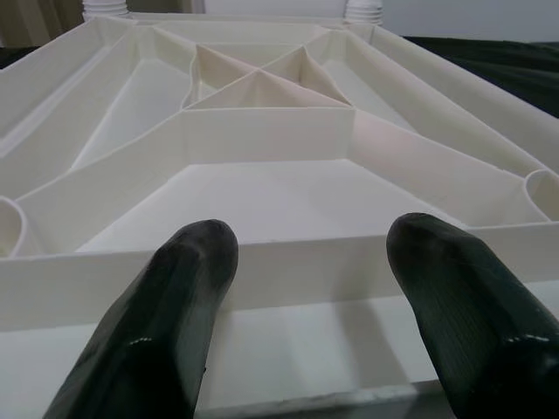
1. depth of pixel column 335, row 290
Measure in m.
~0.123 metres
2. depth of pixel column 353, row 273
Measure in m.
~0.119 metres
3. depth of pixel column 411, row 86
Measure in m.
~0.232 metres
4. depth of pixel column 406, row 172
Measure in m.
~0.174 metres
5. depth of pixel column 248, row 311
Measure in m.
~0.121 metres
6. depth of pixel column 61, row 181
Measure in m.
~0.127 metres
